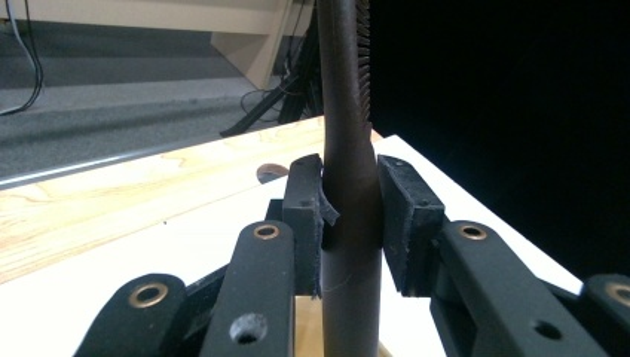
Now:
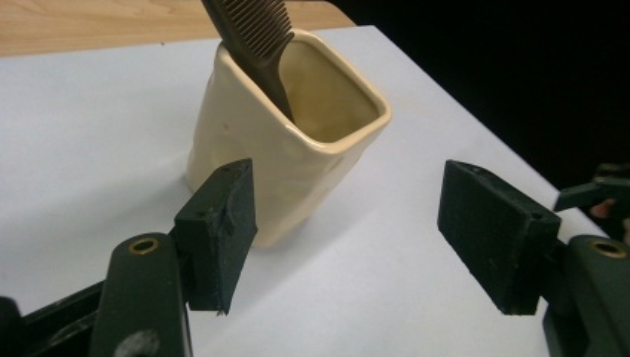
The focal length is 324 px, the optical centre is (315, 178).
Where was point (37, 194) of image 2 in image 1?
out of view
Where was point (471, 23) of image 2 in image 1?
[497, 103]
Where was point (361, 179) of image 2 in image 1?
out of view
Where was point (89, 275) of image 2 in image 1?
out of view
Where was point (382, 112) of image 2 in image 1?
out of view
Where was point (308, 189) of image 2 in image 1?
out of view
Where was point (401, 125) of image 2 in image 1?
hidden
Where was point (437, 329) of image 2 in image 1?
out of view
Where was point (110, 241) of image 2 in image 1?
out of view
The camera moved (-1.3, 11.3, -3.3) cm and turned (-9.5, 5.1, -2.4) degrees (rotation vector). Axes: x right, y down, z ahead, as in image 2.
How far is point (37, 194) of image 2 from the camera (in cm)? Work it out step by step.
Same point in image 1: out of view, so can't triangulate
Depth ≈ 18.3 cm
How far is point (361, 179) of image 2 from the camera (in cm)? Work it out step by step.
Same point in image 1: out of view, so can't triangulate
Depth ≈ 31.3 cm
